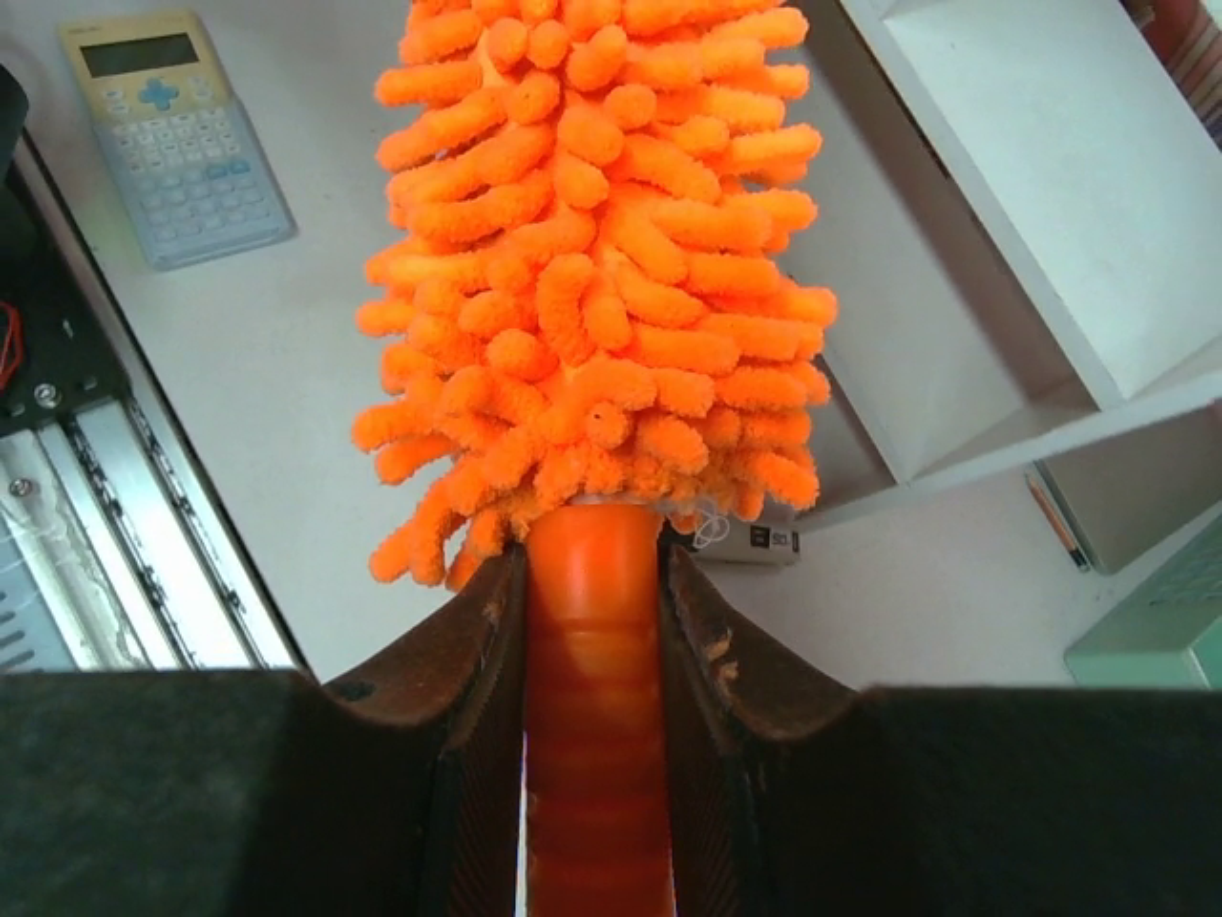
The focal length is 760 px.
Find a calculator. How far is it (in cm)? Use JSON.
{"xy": [188, 167], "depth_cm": 44.1}
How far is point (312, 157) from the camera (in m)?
0.483
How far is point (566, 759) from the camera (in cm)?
11.8
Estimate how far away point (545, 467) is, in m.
0.132
